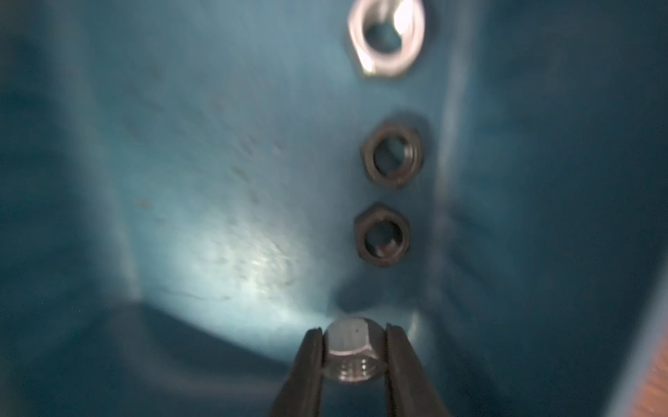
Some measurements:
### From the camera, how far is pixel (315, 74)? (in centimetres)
Roughly 8.9 centimetres.

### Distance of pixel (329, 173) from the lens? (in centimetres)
Roughly 9.7 centimetres.

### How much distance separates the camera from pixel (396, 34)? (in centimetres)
Roughly 8.6 centimetres.

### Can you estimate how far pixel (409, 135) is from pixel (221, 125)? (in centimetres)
Roughly 7.2 centimetres.

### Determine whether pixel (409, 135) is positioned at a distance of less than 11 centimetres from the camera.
Yes.

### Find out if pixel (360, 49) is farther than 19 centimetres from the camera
No.

